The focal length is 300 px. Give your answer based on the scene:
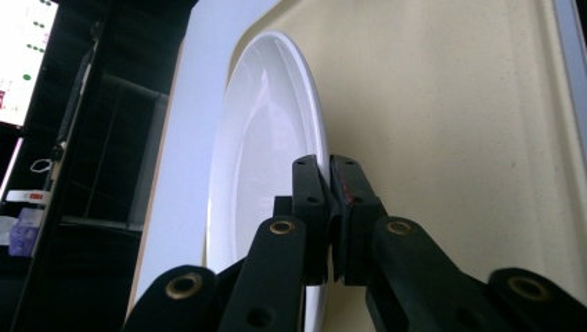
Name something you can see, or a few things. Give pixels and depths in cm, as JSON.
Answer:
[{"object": "tray", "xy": [449, 139], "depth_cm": 14.9}, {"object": "plate", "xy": [265, 139], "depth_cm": 20.4}]

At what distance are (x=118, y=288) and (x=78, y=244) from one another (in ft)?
0.973

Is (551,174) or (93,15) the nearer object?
(551,174)

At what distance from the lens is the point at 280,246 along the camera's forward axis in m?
0.065

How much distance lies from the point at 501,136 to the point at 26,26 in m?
1.948

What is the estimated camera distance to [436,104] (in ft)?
0.519

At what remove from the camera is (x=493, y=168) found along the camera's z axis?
132 mm

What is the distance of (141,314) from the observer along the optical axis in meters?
0.049

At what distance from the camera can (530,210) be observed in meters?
0.118

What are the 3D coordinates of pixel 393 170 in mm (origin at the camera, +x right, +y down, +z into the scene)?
(56, 3, 168)

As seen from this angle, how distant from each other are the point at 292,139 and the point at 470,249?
4.22 inches

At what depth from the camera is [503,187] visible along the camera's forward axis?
0.127 metres

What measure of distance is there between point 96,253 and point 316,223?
1709 millimetres

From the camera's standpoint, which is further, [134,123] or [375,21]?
[134,123]

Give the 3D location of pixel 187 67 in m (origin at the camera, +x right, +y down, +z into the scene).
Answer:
(-0.175, -0.164, 0.494)

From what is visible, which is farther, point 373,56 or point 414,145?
point 373,56

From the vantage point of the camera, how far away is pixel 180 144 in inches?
16.90

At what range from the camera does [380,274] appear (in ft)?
0.238
